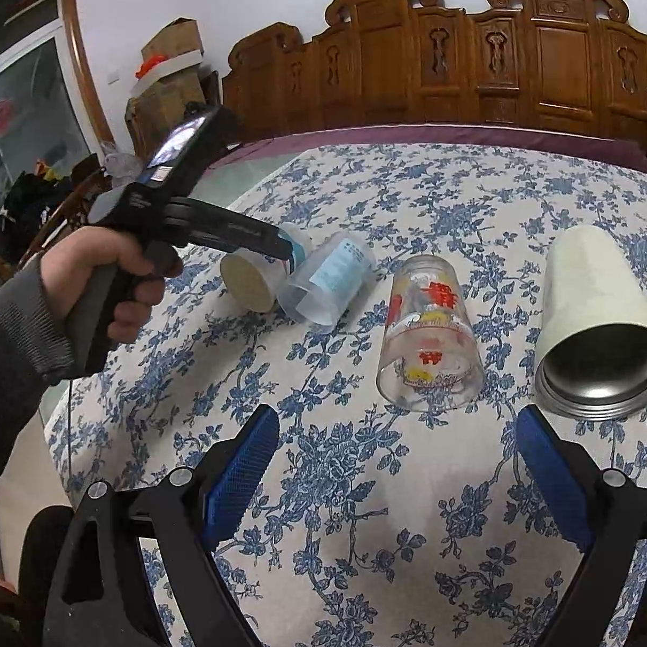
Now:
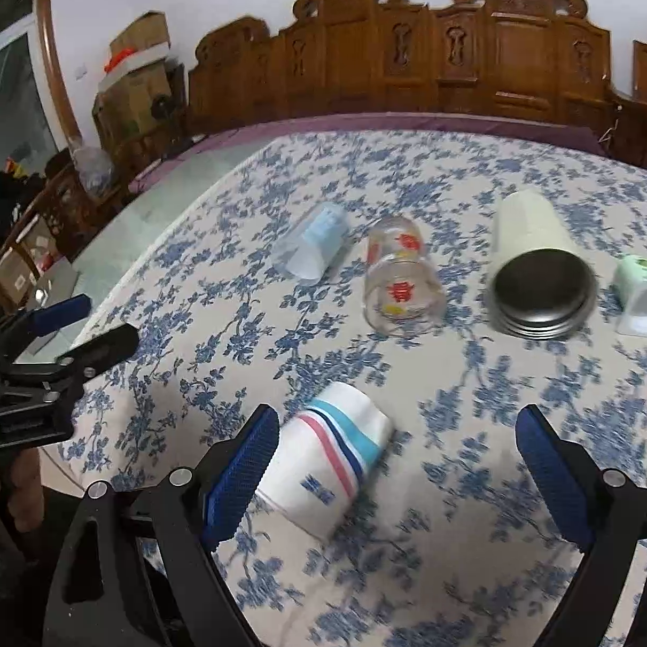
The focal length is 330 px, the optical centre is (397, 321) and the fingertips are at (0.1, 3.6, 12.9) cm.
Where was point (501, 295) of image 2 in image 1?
[552, 364]
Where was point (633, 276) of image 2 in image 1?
out of view
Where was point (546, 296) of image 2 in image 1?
[606, 365]
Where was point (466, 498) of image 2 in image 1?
[480, 614]
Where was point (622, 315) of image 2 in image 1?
out of view
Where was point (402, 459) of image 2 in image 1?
[411, 566]
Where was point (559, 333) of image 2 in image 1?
[617, 414]
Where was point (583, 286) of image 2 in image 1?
out of view
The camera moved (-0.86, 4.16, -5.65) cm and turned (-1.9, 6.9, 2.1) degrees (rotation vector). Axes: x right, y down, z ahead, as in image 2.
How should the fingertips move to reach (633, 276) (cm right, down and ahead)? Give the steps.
Match in image 1: out of view, so can't triangulate
Estimated depth ≈ 24.2 cm
Right of the camera ≈ 21.6 cm
Down from the camera ≈ -4.1 cm
Offset = (right, down, depth) - fingertips = (21.6, -4.1, 24.2) - (0.1, 3.6, 12.9) = (21.5, -7.7, 11.3) cm
If I closed now, would that point be between the fingertips? no
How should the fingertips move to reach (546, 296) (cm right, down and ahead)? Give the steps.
Match in image 1: (606, 365)
Lens distortion: too large to triangulate
Estimated depth ≈ 27.1 cm
Right of the camera ≈ 13.3 cm
Down from the camera ≈ -2.3 cm
Offset = (right, down, depth) - fingertips = (13.3, -2.3, 27.1) - (0.1, 3.6, 12.9) = (13.2, -5.9, 14.2) cm
If I closed now, would that point be between the fingertips? no
